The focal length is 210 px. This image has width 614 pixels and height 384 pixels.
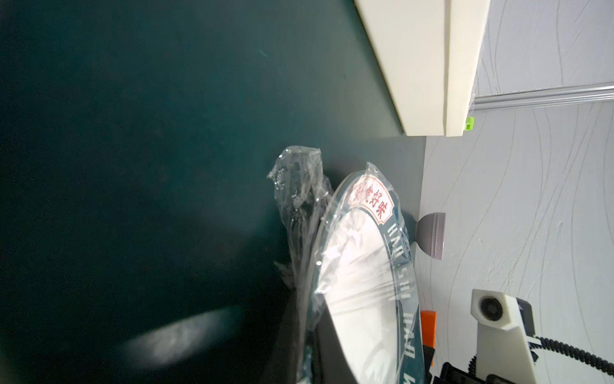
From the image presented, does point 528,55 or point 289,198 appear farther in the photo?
point 528,55

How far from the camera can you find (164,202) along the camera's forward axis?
0.055m

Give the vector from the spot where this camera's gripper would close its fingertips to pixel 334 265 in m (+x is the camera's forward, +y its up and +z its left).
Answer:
(0.021, 0.011, -0.016)

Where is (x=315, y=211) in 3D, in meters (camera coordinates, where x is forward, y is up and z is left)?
(0.098, -0.010, -0.005)

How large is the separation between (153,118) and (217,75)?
0.075ft

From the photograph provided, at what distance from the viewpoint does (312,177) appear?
0.100m

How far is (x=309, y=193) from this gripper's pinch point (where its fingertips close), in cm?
4.8

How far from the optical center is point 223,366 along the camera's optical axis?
74 millimetres

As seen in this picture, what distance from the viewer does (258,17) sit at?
7.5 centimetres

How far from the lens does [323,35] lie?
0.112 m

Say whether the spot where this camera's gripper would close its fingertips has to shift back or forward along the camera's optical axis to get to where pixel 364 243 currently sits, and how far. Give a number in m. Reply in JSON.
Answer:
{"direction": "forward", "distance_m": 0.052}

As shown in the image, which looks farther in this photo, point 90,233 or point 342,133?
point 342,133

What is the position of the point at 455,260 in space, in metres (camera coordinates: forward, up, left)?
(0.607, -0.192, -0.426)

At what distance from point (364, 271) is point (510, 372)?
0.188 metres

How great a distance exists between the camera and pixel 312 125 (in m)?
0.109

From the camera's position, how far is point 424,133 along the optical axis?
0.297 metres

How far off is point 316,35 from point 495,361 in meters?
0.308

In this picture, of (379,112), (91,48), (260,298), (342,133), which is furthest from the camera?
(379,112)

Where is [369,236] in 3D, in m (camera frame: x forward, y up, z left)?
(0.153, -0.033, -0.046)

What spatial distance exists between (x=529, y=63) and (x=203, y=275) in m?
0.843

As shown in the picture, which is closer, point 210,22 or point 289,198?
point 210,22

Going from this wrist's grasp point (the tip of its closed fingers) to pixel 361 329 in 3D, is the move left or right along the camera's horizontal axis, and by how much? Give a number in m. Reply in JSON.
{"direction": "right", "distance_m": 0.039}

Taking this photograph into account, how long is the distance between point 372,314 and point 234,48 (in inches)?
6.82

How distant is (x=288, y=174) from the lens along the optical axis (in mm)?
94

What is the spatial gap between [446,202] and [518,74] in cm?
36.2

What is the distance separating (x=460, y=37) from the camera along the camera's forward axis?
0.471 feet

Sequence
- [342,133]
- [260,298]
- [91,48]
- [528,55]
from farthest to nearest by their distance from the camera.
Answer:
[528,55], [342,133], [260,298], [91,48]
